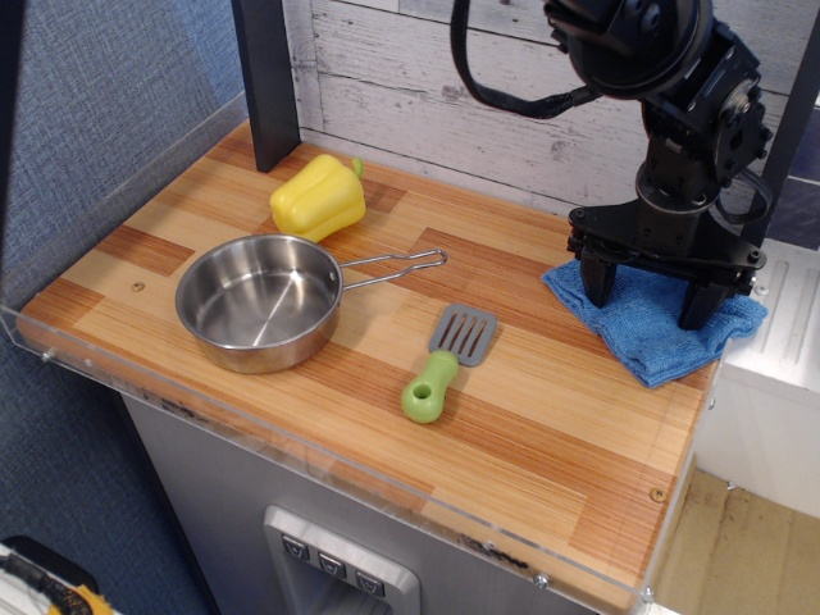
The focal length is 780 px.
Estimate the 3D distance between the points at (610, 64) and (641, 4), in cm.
2.0
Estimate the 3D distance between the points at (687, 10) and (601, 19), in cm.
4.2
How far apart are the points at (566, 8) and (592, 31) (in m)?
0.017
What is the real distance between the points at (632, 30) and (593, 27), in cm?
1.5
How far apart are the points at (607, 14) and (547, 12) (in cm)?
1.9
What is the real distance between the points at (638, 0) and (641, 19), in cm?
0.6
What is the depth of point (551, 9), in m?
0.234
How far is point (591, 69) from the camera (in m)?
0.276
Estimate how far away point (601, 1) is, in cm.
22.7
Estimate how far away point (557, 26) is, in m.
0.251
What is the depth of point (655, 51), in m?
0.253
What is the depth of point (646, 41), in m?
0.247
